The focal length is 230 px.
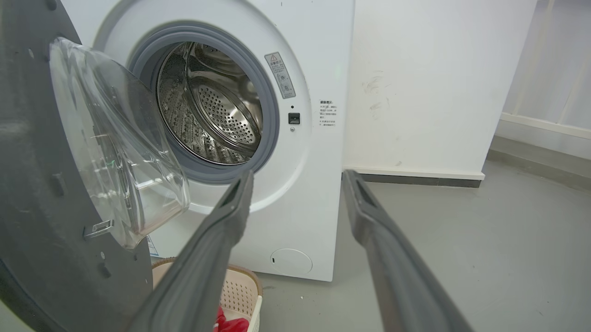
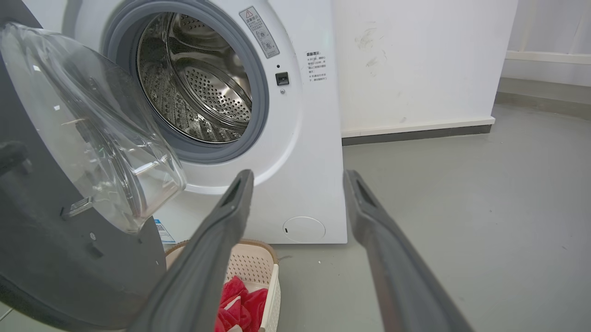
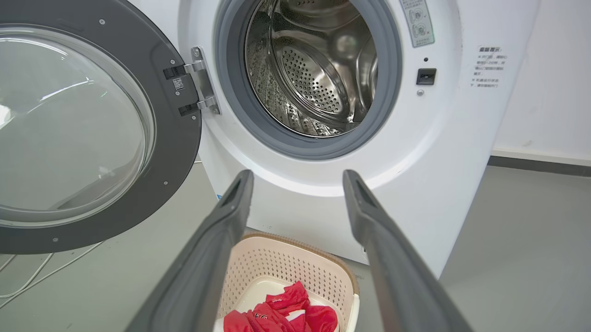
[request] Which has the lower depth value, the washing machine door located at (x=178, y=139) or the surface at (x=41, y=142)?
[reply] The surface at (x=41, y=142)
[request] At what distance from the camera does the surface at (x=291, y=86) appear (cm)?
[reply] Roughly 84 cm
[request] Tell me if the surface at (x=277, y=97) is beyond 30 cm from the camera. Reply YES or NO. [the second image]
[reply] YES
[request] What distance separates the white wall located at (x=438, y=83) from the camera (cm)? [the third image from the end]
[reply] Roughly 90 cm
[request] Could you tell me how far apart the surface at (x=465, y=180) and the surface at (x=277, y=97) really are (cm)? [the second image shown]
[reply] Roughly 77 cm
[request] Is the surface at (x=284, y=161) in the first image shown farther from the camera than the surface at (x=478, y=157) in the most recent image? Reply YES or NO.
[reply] YES
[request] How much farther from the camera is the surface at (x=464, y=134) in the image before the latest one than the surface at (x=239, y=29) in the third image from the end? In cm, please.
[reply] 64 cm
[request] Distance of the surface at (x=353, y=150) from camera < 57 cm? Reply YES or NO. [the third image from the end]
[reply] NO
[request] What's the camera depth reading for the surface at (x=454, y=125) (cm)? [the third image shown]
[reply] Roughly 31 cm
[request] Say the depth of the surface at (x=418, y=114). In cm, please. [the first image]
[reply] Roughly 97 cm
